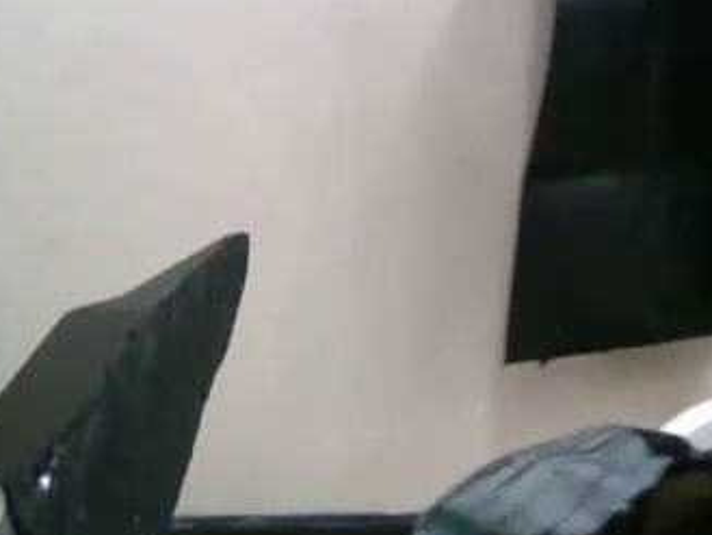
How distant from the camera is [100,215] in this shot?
0.564m

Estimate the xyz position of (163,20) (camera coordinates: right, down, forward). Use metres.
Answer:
(-0.131, -0.129, 0.514)

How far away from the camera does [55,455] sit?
0.264 feet

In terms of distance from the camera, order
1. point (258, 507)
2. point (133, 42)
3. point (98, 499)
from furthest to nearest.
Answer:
point (258, 507) → point (133, 42) → point (98, 499)

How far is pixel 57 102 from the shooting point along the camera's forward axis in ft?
1.764

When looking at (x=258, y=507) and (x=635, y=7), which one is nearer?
(x=635, y=7)

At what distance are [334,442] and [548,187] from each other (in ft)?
0.893

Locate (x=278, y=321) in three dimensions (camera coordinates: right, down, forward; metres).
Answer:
(-0.060, 0.034, 0.588)

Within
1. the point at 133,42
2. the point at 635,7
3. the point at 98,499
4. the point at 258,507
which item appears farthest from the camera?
the point at 258,507

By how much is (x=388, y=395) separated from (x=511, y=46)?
24.5 centimetres

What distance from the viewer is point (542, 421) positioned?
24.17 inches

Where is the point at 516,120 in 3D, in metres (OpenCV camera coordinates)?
(0.125, -0.084, 0.524)

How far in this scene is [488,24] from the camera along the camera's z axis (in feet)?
1.645

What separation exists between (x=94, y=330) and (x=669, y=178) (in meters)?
0.456

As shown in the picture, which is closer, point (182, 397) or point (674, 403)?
point (182, 397)

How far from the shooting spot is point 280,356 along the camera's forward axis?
59.8cm

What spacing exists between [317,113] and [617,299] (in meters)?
0.248

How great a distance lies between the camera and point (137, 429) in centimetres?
9.6

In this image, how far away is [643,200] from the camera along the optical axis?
0.471 m

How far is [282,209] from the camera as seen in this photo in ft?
1.823

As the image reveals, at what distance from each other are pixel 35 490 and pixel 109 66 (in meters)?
0.486

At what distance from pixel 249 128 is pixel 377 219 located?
4.28 inches

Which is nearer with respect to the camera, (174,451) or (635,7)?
(174,451)
